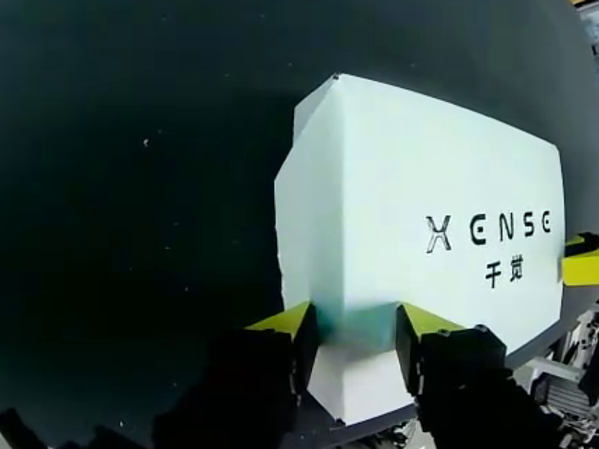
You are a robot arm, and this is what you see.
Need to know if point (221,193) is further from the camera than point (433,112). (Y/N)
Y
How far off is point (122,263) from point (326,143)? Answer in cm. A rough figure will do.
around 10 centimeters
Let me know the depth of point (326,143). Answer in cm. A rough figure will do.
around 10 centimeters
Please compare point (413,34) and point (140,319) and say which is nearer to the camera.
point (140,319)
